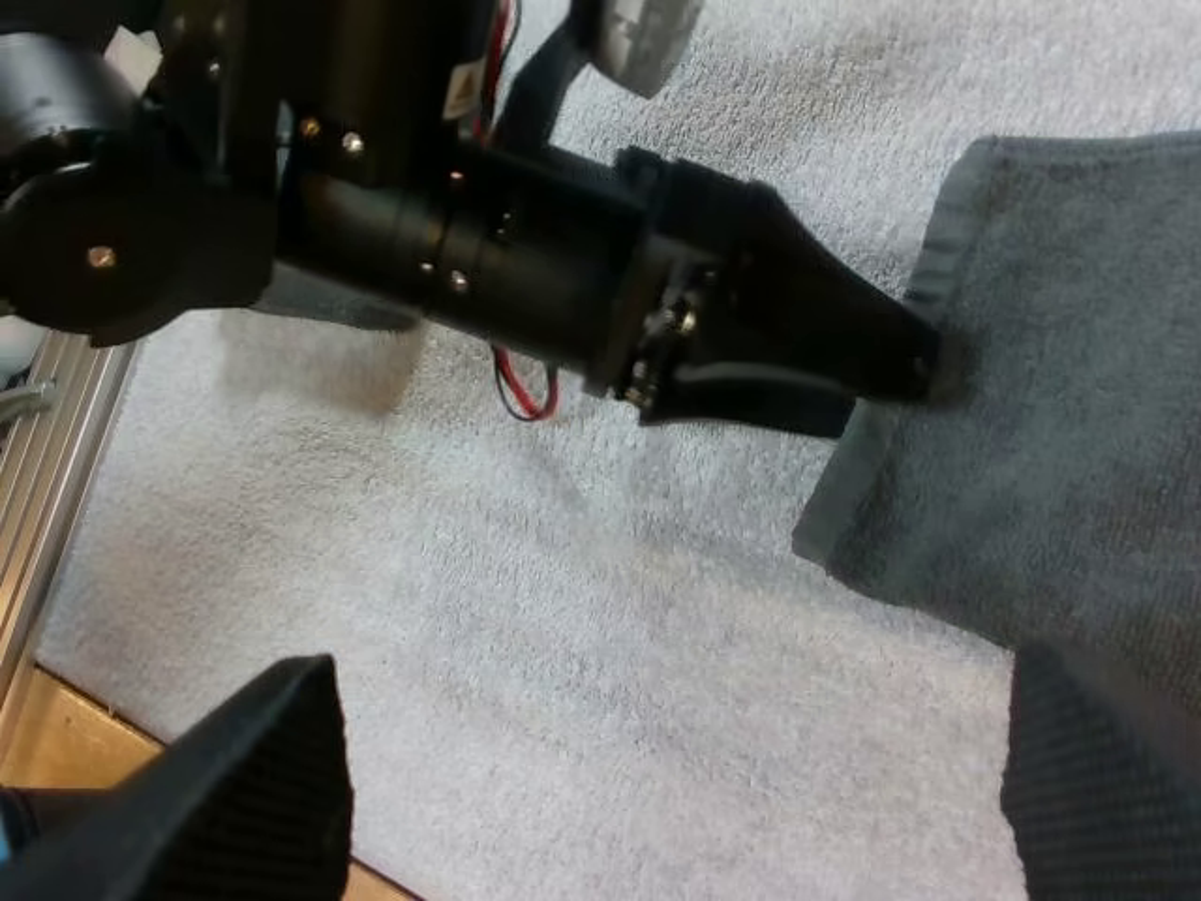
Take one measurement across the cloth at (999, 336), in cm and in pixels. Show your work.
Real size ≈ 16.9 cm
Endpoints: (999, 141), (999, 641)
Size in the image = 641 - 141 = 500 px
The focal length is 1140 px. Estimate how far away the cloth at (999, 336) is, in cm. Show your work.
Distance = focal length × real size / size in the image = 1140 × 16.9 / 500 = 38.5 cm
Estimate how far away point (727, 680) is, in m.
0.400
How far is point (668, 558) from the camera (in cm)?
42.5
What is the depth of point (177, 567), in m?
0.576
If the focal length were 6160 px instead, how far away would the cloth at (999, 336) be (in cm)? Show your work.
Distance = focal length × real size / size in the image = 6160 × 16.9 / 500 = 208.2 cm
